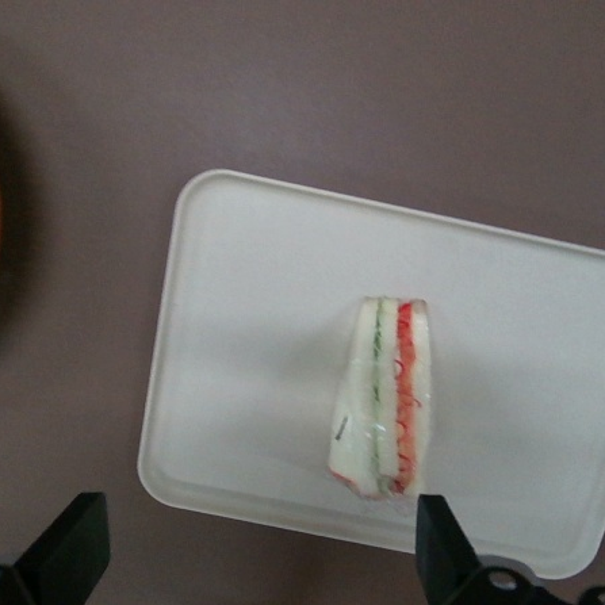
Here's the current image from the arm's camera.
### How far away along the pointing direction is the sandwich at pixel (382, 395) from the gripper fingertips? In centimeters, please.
19.8 centimeters

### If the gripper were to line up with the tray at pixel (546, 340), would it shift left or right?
Right

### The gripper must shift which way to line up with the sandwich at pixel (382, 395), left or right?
Right

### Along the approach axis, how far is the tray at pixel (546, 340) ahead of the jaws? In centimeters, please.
23.5 centimeters

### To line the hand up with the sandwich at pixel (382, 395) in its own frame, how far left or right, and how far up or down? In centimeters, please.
6.6 centimeters right, 2.5 centimeters down

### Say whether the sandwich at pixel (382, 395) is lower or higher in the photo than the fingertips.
Higher

